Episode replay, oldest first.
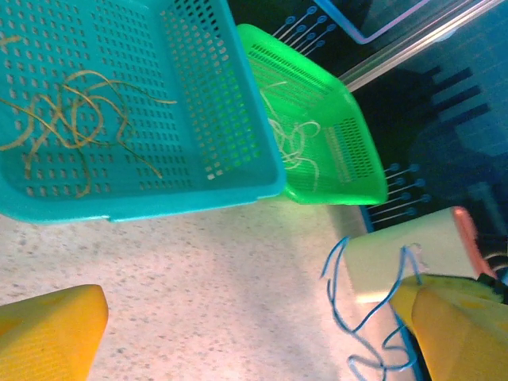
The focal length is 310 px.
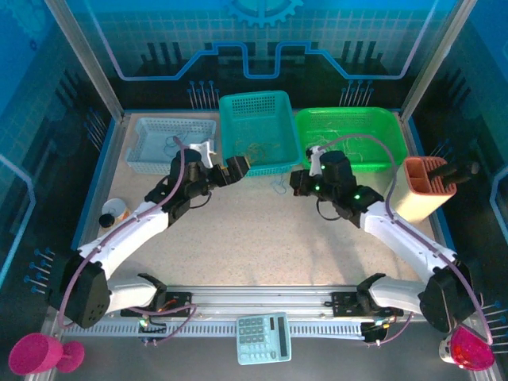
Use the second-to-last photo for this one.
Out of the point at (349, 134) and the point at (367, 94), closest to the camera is the point at (349, 134).
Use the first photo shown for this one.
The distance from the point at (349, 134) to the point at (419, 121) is 7.2 inches.
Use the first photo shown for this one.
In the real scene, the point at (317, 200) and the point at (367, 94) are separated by 20.5 inches, point to point.
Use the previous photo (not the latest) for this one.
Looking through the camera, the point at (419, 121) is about 27.5 inches away.
